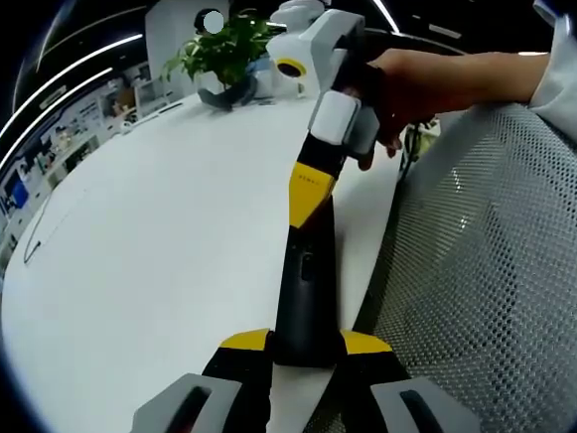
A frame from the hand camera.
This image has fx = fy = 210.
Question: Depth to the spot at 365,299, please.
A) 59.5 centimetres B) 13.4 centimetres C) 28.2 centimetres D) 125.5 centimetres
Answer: B) 13.4 centimetres

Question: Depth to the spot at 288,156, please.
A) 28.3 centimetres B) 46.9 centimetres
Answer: A) 28.3 centimetres

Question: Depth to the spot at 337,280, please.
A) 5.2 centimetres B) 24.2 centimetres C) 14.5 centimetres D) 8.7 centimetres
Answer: C) 14.5 centimetres

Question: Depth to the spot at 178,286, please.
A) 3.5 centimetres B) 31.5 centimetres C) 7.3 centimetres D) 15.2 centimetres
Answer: D) 15.2 centimetres

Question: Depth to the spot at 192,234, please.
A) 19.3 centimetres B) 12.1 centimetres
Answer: A) 19.3 centimetres

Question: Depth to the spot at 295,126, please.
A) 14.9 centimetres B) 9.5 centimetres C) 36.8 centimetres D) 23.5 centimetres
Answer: C) 36.8 centimetres

